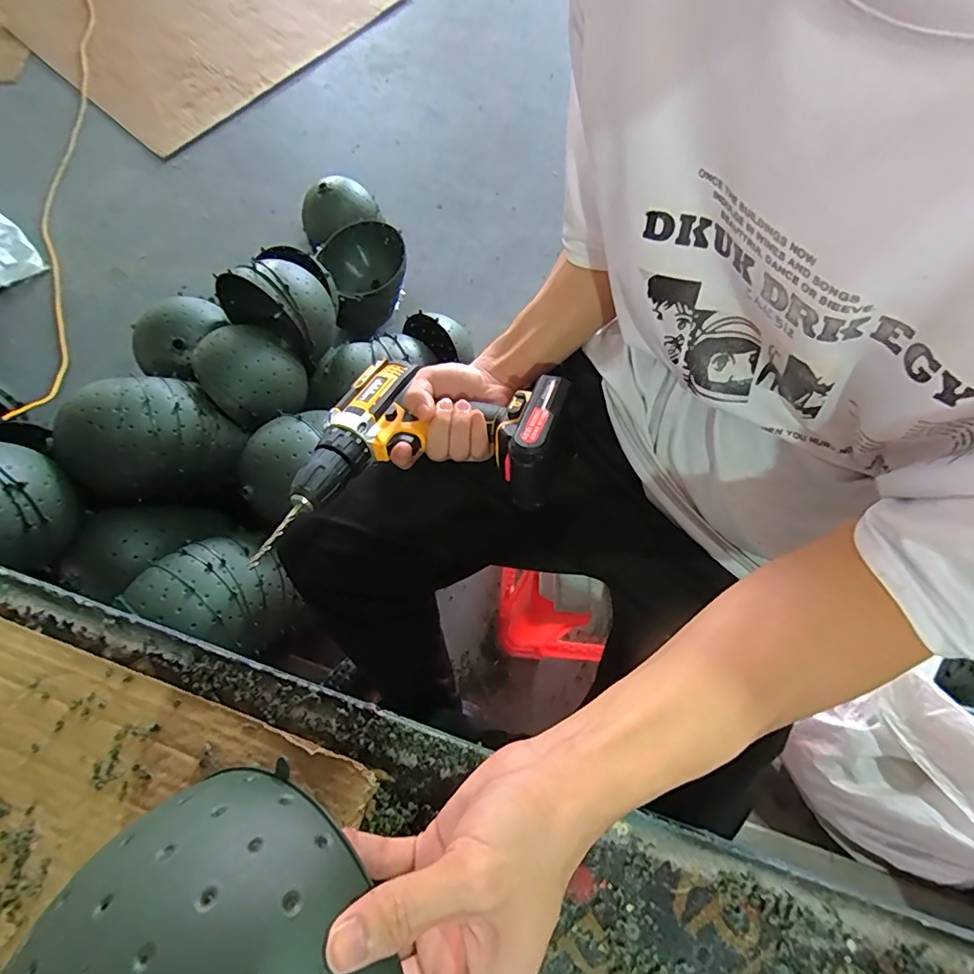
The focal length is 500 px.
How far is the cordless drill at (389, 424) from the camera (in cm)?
42.6
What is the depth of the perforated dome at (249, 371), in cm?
92.7
